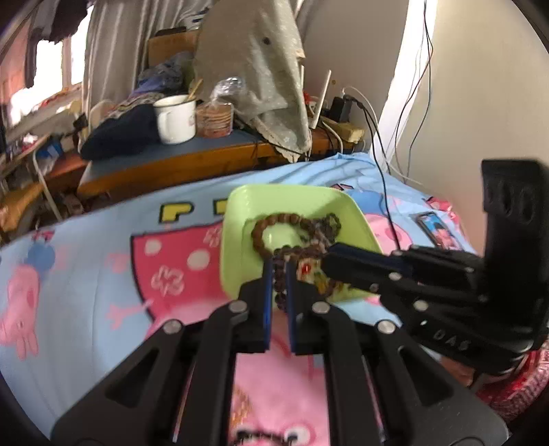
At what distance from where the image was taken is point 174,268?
0.735ft

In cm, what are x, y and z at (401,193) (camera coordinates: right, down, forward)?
(27.9, -5.2, 41.8)

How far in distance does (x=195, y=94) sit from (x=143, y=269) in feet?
1.163

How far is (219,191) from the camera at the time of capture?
1.134 feet

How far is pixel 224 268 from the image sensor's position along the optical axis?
0.180 m

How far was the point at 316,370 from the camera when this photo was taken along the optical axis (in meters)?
0.161

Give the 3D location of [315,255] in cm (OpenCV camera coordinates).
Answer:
(4.5, 4.6, 24.7)

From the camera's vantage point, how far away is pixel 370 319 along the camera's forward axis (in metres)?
0.205

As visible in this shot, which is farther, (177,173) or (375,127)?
(375,127)

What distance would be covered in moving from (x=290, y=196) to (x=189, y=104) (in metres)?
0.264

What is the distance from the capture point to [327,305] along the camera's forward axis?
0.077 meters

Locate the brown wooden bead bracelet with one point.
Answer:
(275, 220)

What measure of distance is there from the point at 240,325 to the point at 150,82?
115.6 centimetres

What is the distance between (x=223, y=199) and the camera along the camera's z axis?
333mm

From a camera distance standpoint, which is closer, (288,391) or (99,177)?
(288,391)

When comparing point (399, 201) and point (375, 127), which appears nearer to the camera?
point (399, 201)

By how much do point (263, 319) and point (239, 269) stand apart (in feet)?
0.517

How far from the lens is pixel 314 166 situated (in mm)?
435
